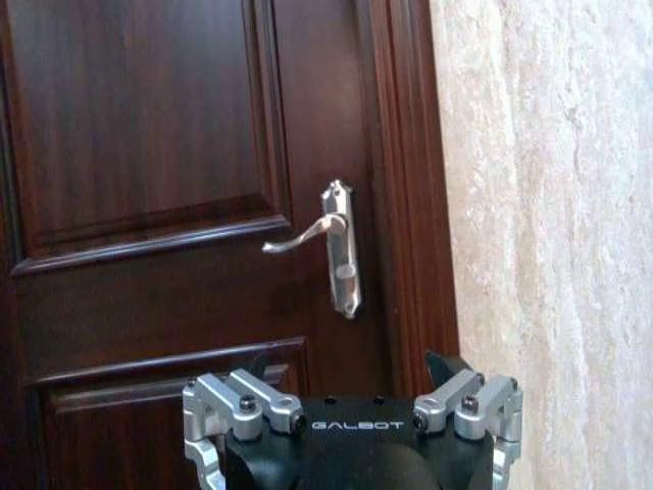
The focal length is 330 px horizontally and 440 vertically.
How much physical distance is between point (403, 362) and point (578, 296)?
0.199 meters

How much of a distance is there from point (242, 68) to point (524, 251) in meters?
0.411

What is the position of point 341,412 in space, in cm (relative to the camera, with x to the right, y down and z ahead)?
(0.5, 4.9, 13.3)

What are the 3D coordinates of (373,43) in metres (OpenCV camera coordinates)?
(0.050, -0.172, 0.366)

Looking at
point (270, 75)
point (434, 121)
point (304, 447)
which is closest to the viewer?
point (304, 447)

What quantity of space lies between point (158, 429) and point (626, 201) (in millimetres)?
653

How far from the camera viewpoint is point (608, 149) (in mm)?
355

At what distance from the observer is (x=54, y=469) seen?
519 millimetres

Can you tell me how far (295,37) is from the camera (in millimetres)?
472

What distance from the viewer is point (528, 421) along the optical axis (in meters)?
0.367

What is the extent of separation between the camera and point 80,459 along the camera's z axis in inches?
20.35

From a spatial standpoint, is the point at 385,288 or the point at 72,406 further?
the point at 72,406

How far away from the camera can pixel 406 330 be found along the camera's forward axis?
0.366 metres

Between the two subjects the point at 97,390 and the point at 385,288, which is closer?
the point at 385,288

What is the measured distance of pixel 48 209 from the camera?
505 mm

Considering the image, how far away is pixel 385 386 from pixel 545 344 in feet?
0.667

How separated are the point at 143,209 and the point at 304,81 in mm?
280

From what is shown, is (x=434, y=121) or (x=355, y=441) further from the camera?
(x=434, y=121)

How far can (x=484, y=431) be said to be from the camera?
0.406ft

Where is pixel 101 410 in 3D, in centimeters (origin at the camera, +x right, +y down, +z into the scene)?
(-35.3, 18.7, 51.1)

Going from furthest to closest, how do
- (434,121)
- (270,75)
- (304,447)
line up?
(270,75)
(434,121)
(304,447)

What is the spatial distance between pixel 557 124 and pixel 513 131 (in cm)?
4.7

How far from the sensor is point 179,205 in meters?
0.492
